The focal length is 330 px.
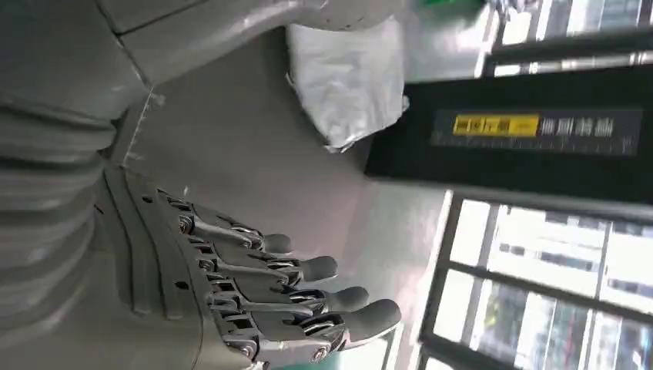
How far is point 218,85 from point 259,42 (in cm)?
6.1

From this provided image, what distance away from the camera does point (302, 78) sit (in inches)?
12.98

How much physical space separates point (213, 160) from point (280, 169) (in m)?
0.074

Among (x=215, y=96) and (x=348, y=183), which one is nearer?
(x=215, y=96)

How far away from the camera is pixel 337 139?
373mm

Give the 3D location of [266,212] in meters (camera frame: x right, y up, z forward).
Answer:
(-0.059, -0.024, 0.328)

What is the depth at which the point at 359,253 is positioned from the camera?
0.463m

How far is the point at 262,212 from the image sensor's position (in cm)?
32.3

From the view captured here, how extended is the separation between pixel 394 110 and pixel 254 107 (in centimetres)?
18.8

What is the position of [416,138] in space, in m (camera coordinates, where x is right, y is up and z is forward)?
(0.108, 0.060, 0.406)

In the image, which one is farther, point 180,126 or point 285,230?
point 285,230

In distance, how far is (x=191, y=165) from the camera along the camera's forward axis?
10.43 inches

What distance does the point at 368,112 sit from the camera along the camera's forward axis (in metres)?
0.389

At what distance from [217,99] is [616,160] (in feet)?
1.110

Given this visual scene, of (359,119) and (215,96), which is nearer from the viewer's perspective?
(215,96)

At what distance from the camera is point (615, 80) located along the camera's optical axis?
0.958ft

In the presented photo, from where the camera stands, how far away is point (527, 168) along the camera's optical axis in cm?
31.9

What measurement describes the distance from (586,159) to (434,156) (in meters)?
0.141

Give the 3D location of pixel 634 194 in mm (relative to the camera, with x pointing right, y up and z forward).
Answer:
(247, -5, 265)

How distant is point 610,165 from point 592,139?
0.089 ft

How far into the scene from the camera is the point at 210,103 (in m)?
0.271
